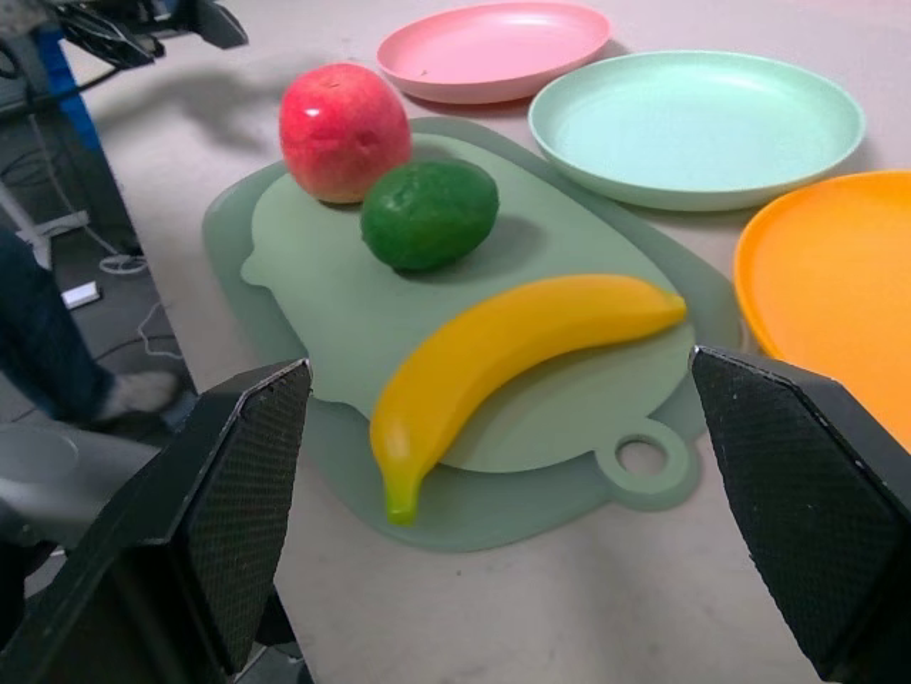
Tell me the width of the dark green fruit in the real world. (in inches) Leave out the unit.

2.6

